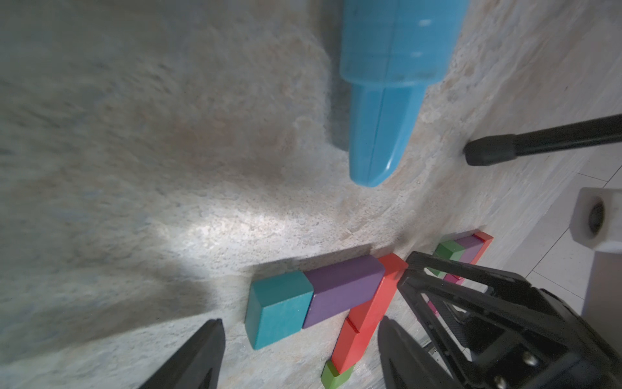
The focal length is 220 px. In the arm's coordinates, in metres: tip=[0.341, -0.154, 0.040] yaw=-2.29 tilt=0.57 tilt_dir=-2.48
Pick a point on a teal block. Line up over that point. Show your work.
Teal block: pixel (280, 310)
Going straight down, the gripper lands at: (290, 304)
Offset right in the picture: about -0.006 m
Offset up in the picture: about 0.000 m
Picture right, in the arm's axes = (cos(yaw), sin(yaw)) = (cos(-2.29), sin(-2.29)) = (-0.659, -0.752)
Picture up, in the arm's axes = (-sin(yaw), cos(yaw)) = (0.752, -0.659)
Move = offset right * picture right + offset up * picture up = -0.006 * (-0.659, -0.752) + 0.000 * (0.752, -0.659) = (0.004, 0.005) m
Goal = tip + move = (0.341, -0.154) + (0.004, 0.005) = (0.345, -0.149) m
Distance to move = sqrt(0.004^2 + 0.005^2) = 0.006 m
Lined up before the move (within 0.02 m)? 0.006 < 0.02, so yes
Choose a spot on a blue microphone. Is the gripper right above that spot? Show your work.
Blue microphone: pixel (383, 117)
Going straight down, the gripper lands at: (290, 304)
Offset right in the picture: about 0.031 m
Offset up in the picture: about 0.078 m
Picture right, in the arm's axes = (cos(yaw), sin(yaw)) = (cos(-2.29), sin(-2.29)) = (-0.659, -0.752)
Picture up, in the arm's axes = (-sin(yaw), cos(yaw)) = (0.752, -0.659)
Move = offset right * picture right + offset up * picture up = 0.031 * (-0.659, -0.752) + 0.078 * (0.752, -0.659) = (0.038, -0.075) m
Goal = tip + move = (0.341, -0.154) + (0.038, -0.075) = (0.379, -0.229) m
Distance to move = sqrt(0.038^2 + (-0.075)^2) = 0.084 m
Lined up (within 0.02 m)? 0.084 >= 0.02, so no
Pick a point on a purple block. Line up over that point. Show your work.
Purple block: pixel (343, 286)
Going straight down, the gripper lands at: (290, 304)
Offset right in the picture: about 0.033 m
Offset up in the picture: about -0.009 m (as if seen from straight overhead; perspective puts the point's pixel above the landing spot)
Picture right, in the arm's axes = (cos(yaw), sin(yaw)) = (cos(-2.29), sin(-2.29)) = (-0.659, -0.752)
Picture up, in the arm's axes = (-sin(yaw), cos(yaw)) = (0.752, -0.659)
Move = offset right * picture right + offset up * picture up = 0.033 * (-0.659, -0.752) + (-0.009) * (0.752, -0.659) = (-0.029, -0.019) m
Goal = tip + move = (0.341, -0.154) + (-0.029, -0.019) = (0.312, -0.173) m
Distance to move = sqrt((-0.029)^2 + (-0.019)^2) = 0.035 m
Lined up before the move (within 0.02 m)? 0.035 >= 0.02, so no
